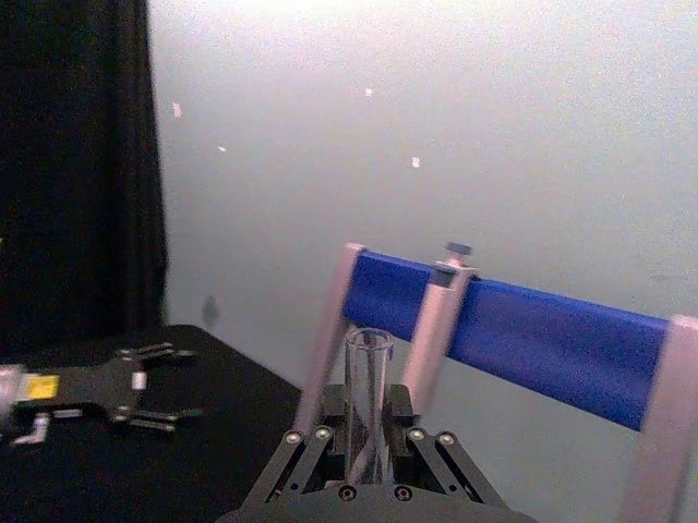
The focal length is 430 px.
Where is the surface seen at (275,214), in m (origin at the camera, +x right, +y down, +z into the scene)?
(-0.115, -0.077, 0.695)

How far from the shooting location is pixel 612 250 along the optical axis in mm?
364

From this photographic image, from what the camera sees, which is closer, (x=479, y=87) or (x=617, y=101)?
(x=617, y=101)

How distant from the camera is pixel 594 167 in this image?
0.37m

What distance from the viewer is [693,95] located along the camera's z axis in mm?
316

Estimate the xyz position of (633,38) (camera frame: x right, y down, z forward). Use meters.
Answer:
(0.227, -0.177, 0.337)

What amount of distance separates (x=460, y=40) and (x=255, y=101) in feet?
1.22

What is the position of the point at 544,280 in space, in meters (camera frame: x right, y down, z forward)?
(0.189, 0.018, 0.407)

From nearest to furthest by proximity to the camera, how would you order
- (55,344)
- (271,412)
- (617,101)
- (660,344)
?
(660,344), (617,101), (271,412), (55,344)

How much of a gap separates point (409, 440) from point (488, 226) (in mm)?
345

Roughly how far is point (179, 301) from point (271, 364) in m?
0.36

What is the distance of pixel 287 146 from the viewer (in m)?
0.65

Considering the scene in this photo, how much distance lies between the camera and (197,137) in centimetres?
84.0

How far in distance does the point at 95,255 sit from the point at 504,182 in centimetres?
87.5

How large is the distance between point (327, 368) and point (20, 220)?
0.76m

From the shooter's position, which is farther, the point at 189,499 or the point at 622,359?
the point at 189,499

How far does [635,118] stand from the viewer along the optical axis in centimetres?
34.2

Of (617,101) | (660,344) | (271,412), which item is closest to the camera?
(660,344)

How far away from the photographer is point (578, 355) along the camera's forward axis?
280 millimetres

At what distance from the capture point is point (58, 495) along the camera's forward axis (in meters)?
0.44

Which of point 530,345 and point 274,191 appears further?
point 274,191

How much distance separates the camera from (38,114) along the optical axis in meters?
0.82

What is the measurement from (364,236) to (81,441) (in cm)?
43.4
